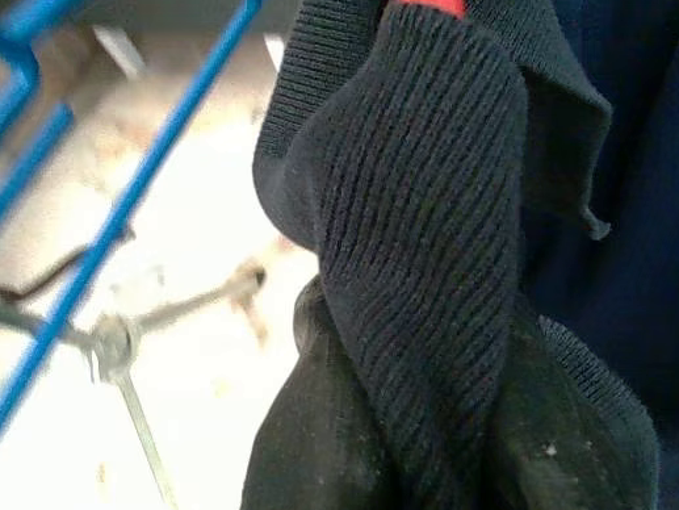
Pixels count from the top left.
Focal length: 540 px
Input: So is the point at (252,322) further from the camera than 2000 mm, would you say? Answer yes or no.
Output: no
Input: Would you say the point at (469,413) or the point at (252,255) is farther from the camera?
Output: the point at (252,255)
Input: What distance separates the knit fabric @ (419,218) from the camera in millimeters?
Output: ~57 mm
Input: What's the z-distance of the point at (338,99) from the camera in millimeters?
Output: ~64 mm
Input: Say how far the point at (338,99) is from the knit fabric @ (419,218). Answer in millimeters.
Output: ~18 mm
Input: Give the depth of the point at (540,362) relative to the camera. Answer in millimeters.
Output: ~60 mm
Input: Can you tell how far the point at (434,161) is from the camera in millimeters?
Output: ~57 mm
